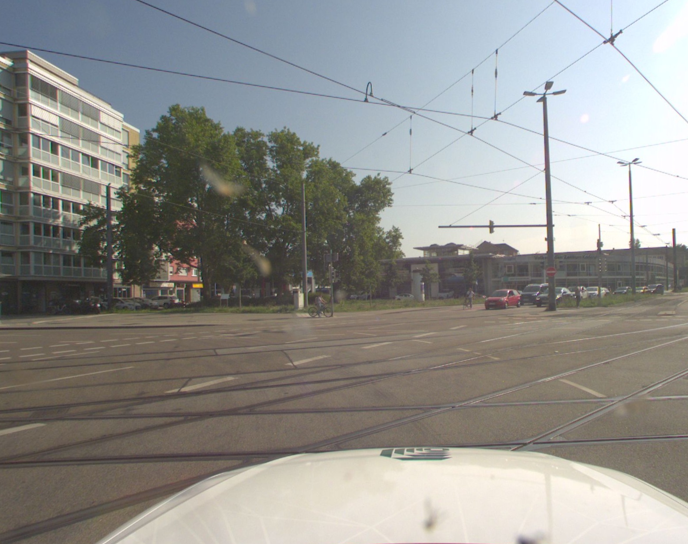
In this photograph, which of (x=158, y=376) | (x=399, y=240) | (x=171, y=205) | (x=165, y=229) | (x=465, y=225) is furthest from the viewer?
(x=399, y=240)

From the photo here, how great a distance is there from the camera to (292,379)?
7474 mm

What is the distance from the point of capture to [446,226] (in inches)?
1182

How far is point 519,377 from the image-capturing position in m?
6.62

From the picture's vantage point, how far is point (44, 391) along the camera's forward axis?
7565 mm

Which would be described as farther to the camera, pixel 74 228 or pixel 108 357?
pixel 74 228

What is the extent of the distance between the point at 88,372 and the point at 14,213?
143ft

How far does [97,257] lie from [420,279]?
3306 centimetres

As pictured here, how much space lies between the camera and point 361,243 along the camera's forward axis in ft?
168

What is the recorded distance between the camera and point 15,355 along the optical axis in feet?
41.0

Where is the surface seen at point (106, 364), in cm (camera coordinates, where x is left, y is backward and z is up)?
(509, -1021, -203)

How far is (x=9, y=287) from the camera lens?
4342 cm

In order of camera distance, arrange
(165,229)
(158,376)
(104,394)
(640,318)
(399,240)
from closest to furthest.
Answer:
(104,394), (158,376), (640,318), (165,229), (399,240)

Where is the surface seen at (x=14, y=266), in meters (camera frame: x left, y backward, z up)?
(29.41, -44.01, 0.32)

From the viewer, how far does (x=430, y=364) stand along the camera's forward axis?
326 inches

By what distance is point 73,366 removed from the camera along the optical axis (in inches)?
404

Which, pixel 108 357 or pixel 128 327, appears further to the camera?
pixel 128 327

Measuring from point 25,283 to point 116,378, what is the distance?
4449 cm

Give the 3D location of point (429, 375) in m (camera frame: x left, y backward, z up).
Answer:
(-1.56, -7.19, -1.79)

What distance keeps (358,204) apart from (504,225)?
32.2 metres

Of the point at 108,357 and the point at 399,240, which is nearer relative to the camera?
the point at 108,357

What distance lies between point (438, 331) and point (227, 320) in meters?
16.0

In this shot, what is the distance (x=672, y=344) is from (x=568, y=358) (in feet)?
12.6
